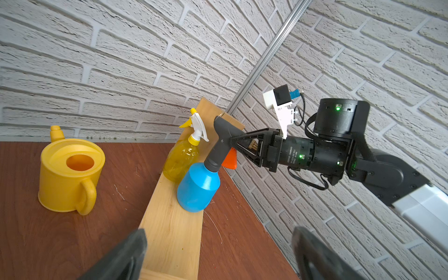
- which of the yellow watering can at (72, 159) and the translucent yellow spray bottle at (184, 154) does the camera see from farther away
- the translucent yellow spray bottle
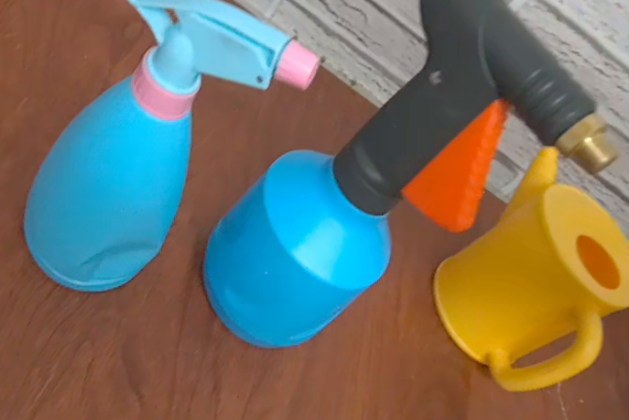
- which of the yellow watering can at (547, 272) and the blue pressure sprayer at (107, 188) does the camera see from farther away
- the yellow watering can
